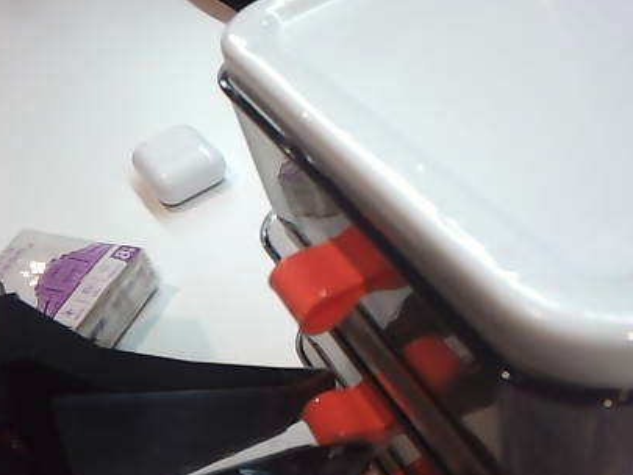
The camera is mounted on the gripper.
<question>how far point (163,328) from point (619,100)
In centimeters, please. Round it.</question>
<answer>25 centimeters</answer>
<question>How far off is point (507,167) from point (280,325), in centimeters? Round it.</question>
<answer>21 centimeters</answer>
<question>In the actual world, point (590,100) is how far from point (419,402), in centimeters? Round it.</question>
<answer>7 centimeters</answer>
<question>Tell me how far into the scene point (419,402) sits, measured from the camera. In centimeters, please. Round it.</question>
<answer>14 centimeters</answer>
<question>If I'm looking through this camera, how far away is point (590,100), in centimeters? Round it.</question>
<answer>12 centimeters</answer>
